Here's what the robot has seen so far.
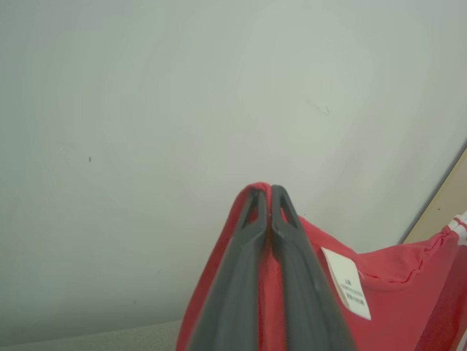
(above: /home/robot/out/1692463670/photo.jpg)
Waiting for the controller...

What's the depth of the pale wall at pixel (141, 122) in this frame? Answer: roughly 43.1 cm
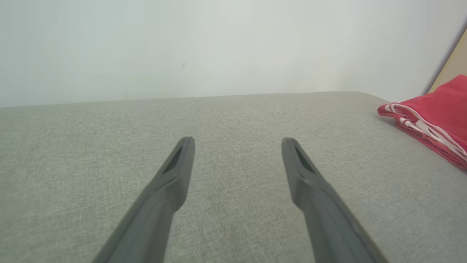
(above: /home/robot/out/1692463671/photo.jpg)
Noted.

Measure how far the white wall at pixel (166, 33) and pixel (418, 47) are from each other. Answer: roughly 101.5 cm
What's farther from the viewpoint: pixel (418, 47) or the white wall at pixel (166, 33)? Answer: pixel (418, 47)
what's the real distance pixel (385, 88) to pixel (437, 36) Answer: roughly 31.4 cm
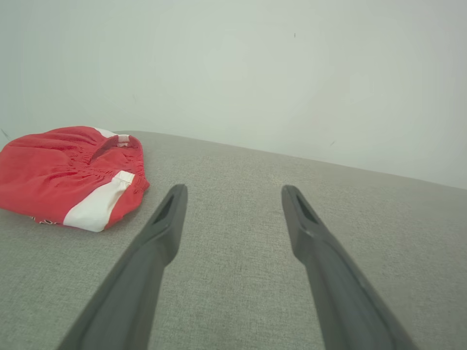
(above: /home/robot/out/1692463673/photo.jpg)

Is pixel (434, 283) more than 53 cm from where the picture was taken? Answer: no
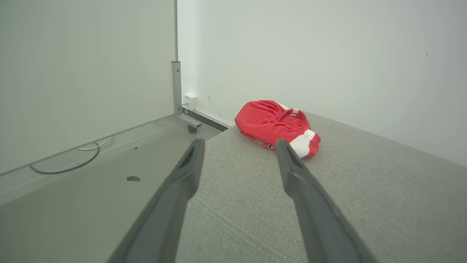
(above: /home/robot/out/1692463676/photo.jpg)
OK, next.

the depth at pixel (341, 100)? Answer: roughly 69.1 cm
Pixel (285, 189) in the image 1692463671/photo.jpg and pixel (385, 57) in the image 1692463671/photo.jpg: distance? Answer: roughly 89.0 cm
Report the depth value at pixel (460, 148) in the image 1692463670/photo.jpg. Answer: roughly 82.6 cm
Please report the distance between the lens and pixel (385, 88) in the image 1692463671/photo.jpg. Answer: roughly 92.6 cm
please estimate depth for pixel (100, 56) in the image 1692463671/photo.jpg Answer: roughly 41.9 cm
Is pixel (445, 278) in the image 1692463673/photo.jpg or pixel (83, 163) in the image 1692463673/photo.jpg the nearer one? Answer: pixel (445, 278) in the image 1692463673/photo.jpg
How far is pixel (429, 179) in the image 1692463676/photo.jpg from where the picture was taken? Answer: roughly 30.2 cm
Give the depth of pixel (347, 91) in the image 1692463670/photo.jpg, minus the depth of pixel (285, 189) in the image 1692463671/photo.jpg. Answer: 43.8 cm
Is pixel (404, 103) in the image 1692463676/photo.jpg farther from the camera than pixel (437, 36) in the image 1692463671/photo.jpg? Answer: no
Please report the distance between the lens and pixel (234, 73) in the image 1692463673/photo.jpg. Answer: roughly 63.8 cm
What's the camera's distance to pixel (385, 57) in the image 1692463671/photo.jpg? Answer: roughly 82.2 cm
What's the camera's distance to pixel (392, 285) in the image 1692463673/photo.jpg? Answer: roughly 23.7 cm
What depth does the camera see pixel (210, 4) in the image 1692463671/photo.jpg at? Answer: roughly 46.6 cm
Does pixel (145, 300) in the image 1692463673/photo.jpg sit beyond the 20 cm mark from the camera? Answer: no
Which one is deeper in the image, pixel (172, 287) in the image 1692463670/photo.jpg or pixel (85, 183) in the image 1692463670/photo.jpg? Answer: pixel (172, 287) in the image 1692463670/photo.jpg
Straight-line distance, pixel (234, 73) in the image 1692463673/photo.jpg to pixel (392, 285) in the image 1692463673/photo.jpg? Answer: roughly 58.1 cm
